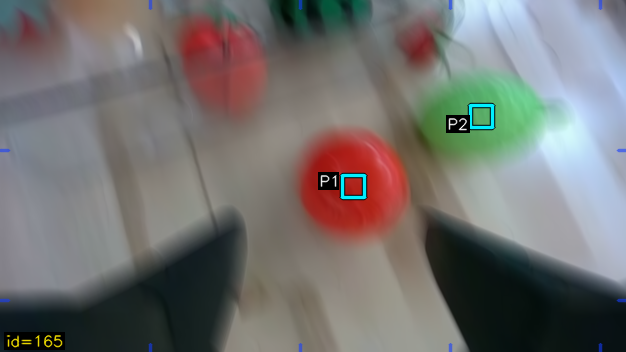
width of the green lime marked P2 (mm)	45
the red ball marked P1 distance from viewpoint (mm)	149
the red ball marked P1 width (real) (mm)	53
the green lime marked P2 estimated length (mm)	65
